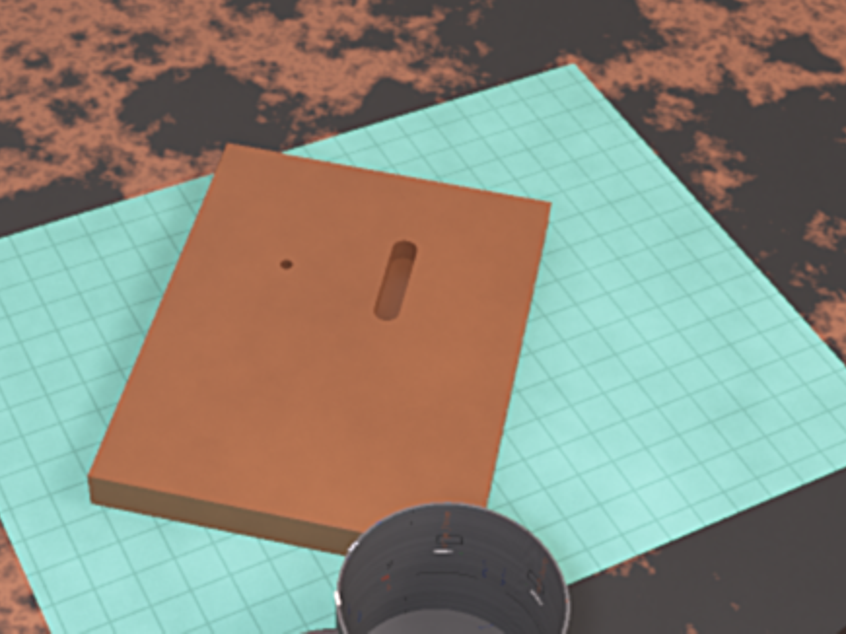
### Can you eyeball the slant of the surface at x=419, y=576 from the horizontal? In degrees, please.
approx. 88 deg

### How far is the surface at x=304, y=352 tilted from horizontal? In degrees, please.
approx. 0 deg

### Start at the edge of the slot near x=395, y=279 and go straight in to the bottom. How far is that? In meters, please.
approx. 0.012 meters

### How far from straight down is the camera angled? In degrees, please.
approx. 43 deg

